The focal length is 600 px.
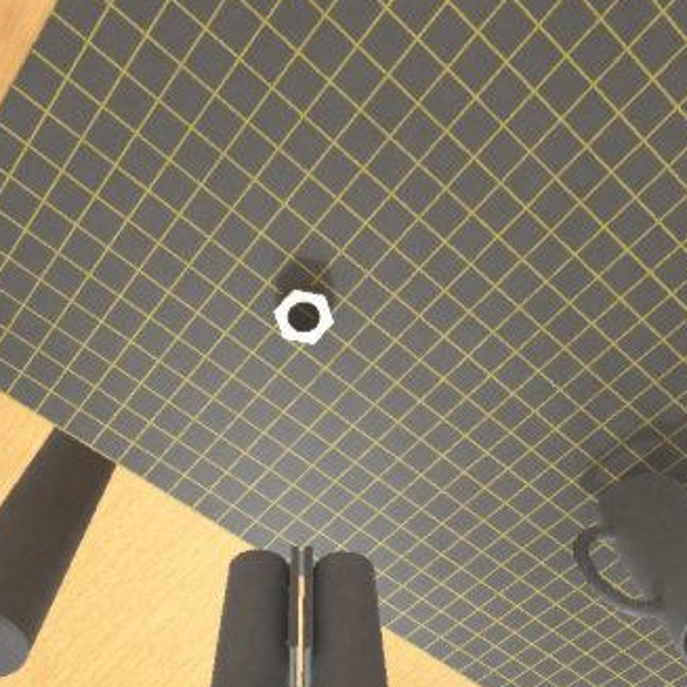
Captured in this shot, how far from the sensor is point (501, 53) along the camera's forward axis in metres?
0.331

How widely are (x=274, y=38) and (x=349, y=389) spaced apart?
8.48 inches

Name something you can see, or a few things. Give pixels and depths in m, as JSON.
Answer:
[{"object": "nut", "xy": [309, 326], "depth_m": 0.378}, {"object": "mug", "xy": [685, 576], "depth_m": 0.374}]

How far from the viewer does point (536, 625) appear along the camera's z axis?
51.4cm

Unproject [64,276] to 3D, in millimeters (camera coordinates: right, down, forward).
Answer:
(-175, -42, 363)

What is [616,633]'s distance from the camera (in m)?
0.523

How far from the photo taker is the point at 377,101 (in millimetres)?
336

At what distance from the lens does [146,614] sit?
153.7cm

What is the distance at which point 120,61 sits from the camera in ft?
1.041

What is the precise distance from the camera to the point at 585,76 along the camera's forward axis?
0.339 meters

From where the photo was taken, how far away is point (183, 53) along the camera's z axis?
1.044 ft

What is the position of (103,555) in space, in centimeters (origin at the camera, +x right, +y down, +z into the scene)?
(-60.4, 53.2, 144.5)

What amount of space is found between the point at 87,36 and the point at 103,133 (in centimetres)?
4.8
